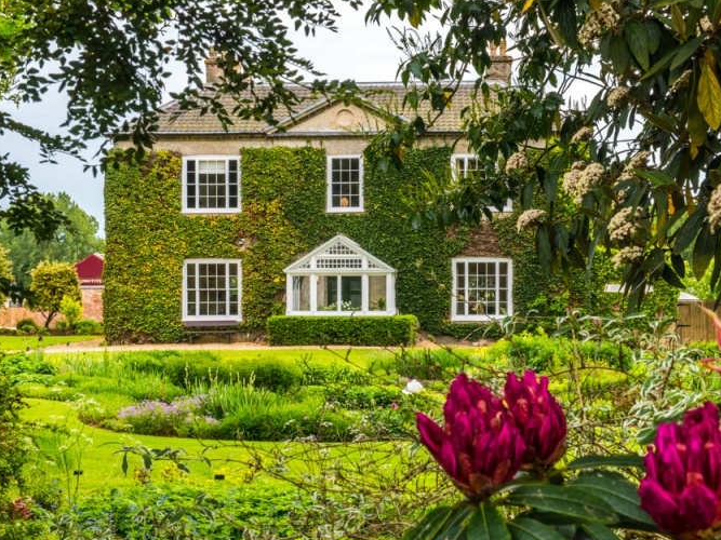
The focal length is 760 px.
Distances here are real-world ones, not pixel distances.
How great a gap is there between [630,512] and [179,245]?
19.4 meters

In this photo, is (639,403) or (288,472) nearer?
(639,403)

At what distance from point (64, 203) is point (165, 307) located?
101ft

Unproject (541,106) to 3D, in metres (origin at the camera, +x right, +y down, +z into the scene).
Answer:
(0.73, -0.66, 3.07)

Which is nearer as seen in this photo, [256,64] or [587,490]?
[587,490]

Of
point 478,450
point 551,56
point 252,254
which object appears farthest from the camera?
point 252,254

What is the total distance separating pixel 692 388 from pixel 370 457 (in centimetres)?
126

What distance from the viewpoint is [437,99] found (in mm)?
3533

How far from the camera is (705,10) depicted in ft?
6.17

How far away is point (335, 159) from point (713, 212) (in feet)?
58.8

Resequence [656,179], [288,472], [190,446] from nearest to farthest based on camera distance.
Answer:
[656,179]
[288,472]
[190,446]

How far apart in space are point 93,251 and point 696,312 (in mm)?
45428

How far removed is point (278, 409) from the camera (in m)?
7.24

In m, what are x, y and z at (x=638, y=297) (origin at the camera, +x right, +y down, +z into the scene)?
(0.92, 0.09, 2.49)

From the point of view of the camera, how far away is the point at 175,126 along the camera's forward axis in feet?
63.6

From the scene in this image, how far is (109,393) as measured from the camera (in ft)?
31.1

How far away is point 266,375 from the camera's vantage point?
381 inches

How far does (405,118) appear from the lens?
19.1m

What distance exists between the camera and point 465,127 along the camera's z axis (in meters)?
4.03

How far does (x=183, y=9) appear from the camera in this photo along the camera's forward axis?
14.9 ft

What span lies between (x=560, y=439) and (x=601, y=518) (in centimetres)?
10

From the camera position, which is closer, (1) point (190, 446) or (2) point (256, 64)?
(2) point (256, 64)

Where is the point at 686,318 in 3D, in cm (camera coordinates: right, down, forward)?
(653, 96, 1511)
